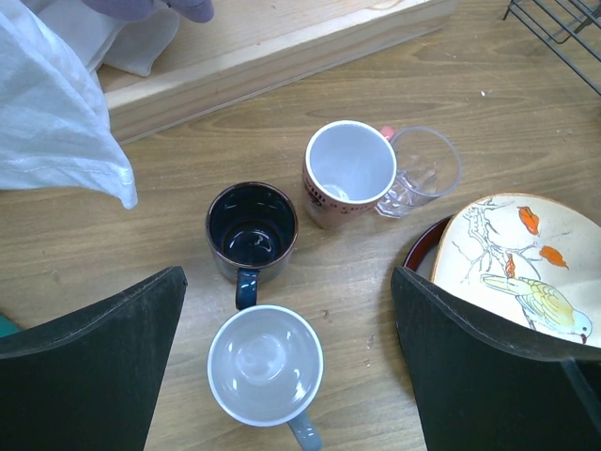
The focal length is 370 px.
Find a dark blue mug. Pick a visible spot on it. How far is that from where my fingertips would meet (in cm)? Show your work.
Where the fingertips would meet: pixel (287, 276), depth ≈ 14.9 cm
Dark blue mug: pixel (251, 218), depth ≈ 30.4 cm
Forward = object depth − fingertip depth = 30.4 − 14.9 = 15.5 cm
Right of the fingertips ≈ -3.6 cm
Down from the fingertips ≈ -2.8 cm
Straight-line distance = √(forward² + right² + down²) = √(15.5² + (-3.6)² + (-2.8)²) = 16.2 cm
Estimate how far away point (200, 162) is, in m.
0.349
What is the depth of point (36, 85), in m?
0.117
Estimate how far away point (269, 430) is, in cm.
28.4
